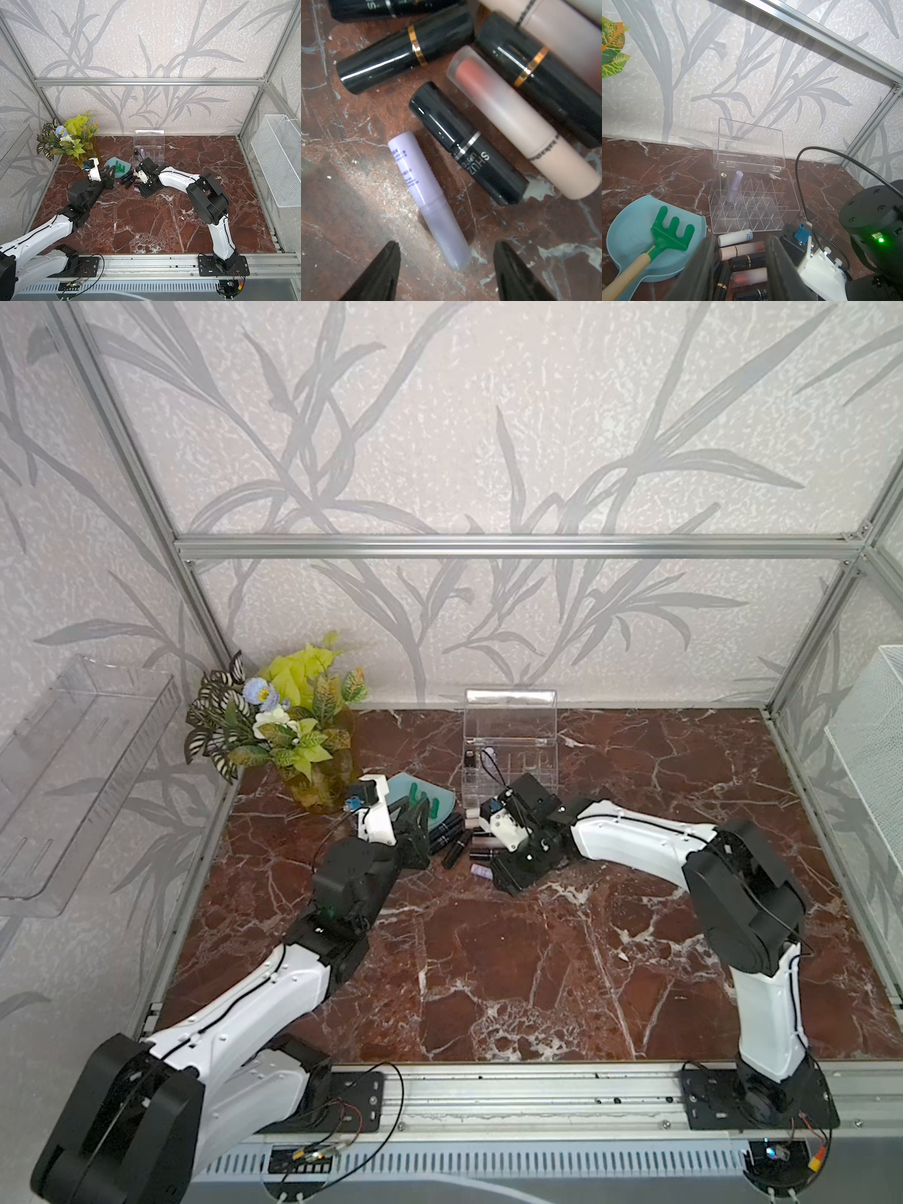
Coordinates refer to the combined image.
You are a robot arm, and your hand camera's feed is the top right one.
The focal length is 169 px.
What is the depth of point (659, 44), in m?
0.40
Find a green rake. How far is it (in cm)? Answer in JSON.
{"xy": [671, 231], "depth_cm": 28.7}
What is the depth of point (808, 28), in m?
0.44
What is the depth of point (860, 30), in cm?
51.5
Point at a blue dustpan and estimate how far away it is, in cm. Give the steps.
Location: (630, 234)
Edge pixels: (630, 203), (670, 277)
Size in pixels = √((670 − 630)² + (277 − 203)²) = 84 px
Real size ≈ 14.1 cm
Distance = focal length × real size / size in pixels = 169 × 14.1 / 84 = 28.4 cm
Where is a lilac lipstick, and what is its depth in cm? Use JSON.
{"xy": [735, 185], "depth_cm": 37.1}
